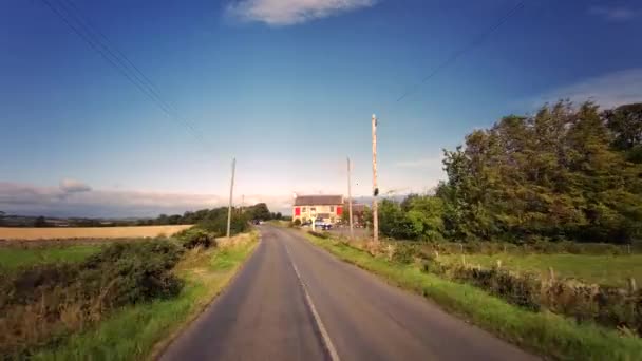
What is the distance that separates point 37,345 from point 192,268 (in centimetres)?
1790

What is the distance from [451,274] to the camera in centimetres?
1780

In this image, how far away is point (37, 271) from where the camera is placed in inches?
504

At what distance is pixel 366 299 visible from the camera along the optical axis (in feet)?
46.1

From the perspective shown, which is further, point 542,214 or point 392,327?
point 542,214

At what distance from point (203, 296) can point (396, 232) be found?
3417 centimetres

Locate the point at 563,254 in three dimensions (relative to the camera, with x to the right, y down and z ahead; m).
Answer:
(23.21, 7.13, 39.72)

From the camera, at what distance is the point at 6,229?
238 ft

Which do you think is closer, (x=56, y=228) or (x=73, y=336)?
(x=73, y=336)

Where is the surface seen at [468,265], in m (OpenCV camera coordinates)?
(6.51, 3.76, 18.33)

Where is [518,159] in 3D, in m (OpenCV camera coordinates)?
(22.72, -2.36, 47.59)

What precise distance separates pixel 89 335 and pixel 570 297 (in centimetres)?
1253

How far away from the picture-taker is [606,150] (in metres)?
44.3

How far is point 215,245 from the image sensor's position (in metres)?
42.0

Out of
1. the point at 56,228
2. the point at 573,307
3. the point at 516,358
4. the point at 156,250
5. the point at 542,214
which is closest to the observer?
the point at 516,358

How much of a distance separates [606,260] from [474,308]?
3070cm

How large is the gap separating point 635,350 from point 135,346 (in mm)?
9317

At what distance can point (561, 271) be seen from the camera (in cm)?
2708

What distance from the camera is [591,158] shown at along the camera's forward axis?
43.5m

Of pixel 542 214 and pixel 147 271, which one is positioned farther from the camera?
pixel 542 214

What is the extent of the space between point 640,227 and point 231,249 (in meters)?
40.9

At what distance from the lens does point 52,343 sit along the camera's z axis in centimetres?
832

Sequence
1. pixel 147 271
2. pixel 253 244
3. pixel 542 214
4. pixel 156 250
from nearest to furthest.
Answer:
pixel 147 271, pixel 156 250, pixel 542 214, pixel 253 244
